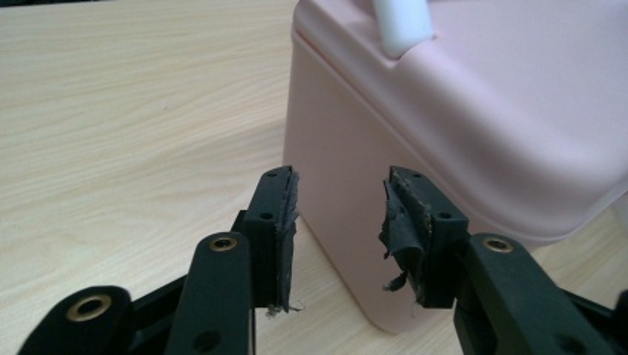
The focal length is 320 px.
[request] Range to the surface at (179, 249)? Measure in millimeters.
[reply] 211 millimeters.
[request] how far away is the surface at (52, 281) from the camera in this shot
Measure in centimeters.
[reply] 18.6 centimeters.
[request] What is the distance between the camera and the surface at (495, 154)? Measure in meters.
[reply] 0.104 meters.
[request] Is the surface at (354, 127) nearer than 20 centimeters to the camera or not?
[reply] Yes.
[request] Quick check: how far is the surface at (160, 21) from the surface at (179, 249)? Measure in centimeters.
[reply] 32.7 centimeters.
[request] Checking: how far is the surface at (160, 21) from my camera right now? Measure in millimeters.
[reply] 402 millimeters.
